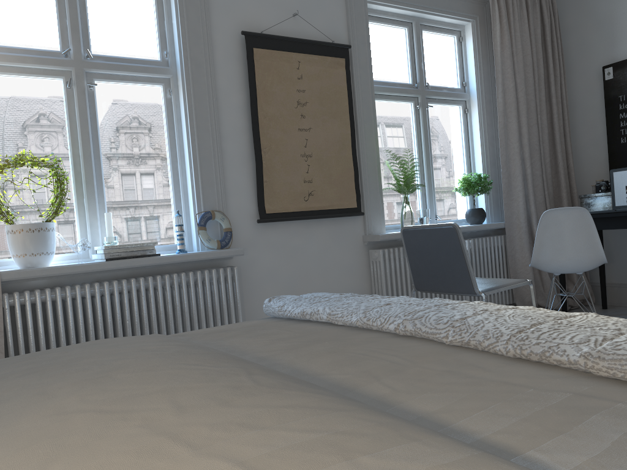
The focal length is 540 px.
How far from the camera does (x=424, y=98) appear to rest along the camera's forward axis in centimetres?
410

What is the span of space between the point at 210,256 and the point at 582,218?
2.24m

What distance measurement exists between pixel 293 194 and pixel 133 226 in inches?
38.1

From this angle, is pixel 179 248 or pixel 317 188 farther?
pixel 317 188

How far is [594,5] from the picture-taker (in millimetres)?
4352

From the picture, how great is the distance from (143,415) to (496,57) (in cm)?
413

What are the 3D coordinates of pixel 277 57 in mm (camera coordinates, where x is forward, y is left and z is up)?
(3307, 222, 1144)

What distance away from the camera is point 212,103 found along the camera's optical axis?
3.11 meters

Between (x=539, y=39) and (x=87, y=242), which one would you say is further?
(x=539, y=39)

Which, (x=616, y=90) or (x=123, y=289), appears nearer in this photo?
(x=123, y=289)

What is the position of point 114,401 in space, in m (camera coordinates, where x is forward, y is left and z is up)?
(0.72, 0.26, -0.21)

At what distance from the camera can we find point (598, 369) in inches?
32.6

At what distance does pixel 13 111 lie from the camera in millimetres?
2707

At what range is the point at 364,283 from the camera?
145 inches

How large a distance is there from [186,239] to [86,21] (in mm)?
1271

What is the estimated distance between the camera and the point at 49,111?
280 centimetres

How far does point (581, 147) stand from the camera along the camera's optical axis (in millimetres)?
4542

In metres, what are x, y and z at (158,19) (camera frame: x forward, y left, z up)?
(3.08, 0.88, 1.28)

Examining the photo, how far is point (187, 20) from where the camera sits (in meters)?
3.04

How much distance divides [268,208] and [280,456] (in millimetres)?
2775

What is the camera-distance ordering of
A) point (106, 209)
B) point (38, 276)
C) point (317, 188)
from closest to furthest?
point (38, 276) → point (106, 209) → point (317, 188)

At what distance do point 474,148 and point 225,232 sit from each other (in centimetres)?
232

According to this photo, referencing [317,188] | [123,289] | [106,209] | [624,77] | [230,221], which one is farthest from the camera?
[624,77]
